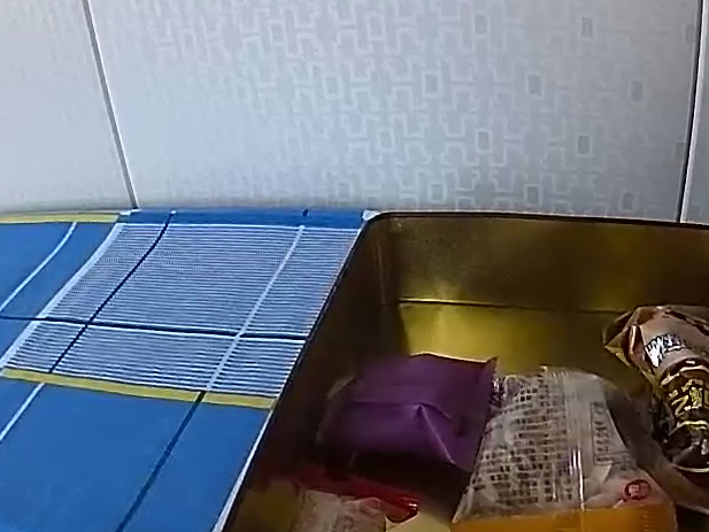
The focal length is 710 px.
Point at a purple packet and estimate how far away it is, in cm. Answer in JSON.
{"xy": [424, 409], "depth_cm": 25.0}
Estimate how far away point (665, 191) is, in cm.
41.3
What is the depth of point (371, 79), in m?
0.414
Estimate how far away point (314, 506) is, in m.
0.221
